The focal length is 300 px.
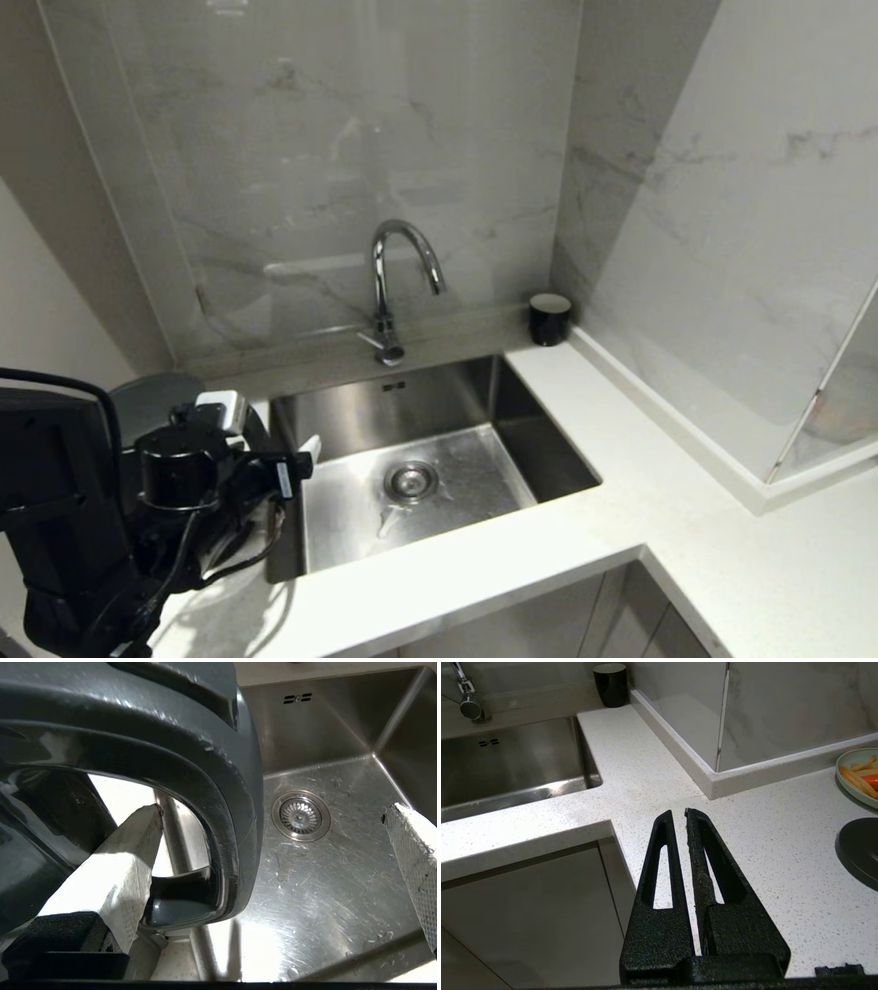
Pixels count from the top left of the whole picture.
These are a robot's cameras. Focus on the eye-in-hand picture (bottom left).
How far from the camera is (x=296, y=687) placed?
1.453 ft

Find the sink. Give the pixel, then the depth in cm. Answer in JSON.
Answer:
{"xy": [334, 881], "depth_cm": 48.9}

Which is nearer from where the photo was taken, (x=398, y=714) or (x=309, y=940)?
(x=309, y=940)

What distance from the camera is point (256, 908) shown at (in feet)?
1.531

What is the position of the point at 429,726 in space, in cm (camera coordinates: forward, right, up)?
(49.5, 37.8, 17.9)

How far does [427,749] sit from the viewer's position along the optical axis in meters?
0.506

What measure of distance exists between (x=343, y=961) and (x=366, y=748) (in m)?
0.435

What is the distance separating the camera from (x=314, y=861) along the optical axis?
20.00 inches

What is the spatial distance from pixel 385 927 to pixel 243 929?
231 millimetres

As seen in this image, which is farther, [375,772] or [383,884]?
[375,772]

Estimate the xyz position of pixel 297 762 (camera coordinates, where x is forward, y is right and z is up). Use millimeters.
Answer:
(590, 162, 130)

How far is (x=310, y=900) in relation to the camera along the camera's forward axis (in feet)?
1.552

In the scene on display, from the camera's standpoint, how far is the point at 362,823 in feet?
1.797

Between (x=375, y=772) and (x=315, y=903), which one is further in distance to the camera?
(x=375, y=772)

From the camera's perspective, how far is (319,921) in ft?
1.496

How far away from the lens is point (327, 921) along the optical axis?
1.496 feet

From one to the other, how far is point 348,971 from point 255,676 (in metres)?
0.452

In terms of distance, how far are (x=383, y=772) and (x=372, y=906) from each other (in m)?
0.303
